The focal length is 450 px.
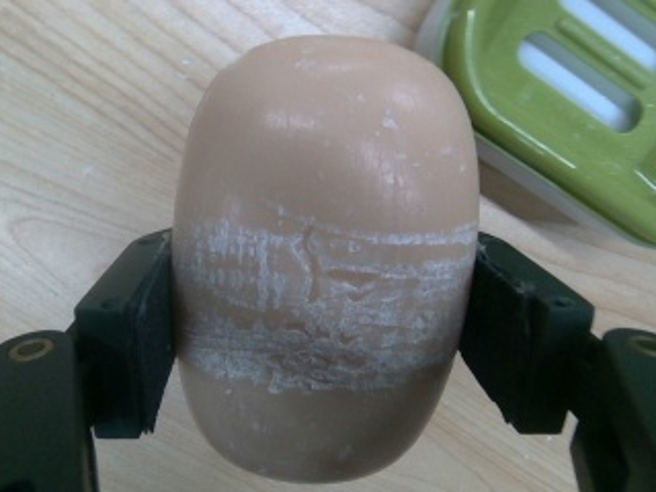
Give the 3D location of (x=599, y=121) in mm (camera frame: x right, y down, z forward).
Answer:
(76, -35, 132)

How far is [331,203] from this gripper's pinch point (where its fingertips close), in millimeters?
47

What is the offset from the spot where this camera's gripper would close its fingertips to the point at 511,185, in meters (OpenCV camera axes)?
(0.059, -0.028, 0.032)

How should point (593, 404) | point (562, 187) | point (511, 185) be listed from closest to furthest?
1. point (593, 404)
2. point (562, 187)
3. point (511, 185)

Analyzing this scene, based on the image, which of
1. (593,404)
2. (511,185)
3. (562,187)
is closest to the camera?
(593,404)

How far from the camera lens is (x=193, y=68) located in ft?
0.41

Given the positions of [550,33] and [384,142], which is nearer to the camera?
[384,142]

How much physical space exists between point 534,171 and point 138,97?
0.11m

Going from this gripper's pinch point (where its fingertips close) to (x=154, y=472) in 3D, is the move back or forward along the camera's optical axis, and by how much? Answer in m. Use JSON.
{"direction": "forward", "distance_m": 0.046}

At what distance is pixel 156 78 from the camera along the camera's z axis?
0.12 metres

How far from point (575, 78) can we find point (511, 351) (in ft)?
0.30

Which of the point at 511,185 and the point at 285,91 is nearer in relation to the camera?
the point at 285,91

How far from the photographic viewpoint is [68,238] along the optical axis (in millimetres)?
135

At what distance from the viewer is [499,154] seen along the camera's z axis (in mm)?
111

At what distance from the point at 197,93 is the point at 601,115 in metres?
0.12

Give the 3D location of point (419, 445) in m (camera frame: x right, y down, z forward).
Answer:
(0.033, 0.073, 0.166)

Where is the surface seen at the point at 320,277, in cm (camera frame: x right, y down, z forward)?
(-0.1, 0.5, 7.0)

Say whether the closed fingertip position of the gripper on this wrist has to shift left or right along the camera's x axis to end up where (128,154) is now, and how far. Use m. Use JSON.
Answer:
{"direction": "left", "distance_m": 0.059}

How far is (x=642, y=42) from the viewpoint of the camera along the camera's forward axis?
0.13 meters

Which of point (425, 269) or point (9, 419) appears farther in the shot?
point (425, 269)

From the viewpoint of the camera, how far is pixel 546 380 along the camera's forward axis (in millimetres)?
74

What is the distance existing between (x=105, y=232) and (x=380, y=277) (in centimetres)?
10.2

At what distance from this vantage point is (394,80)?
0.234 feet

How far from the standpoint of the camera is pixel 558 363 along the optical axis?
7.4 cm

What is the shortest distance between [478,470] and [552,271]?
7.9 centimetres

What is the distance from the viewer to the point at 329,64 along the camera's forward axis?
70 mm

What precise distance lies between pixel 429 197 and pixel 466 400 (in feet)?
0.38
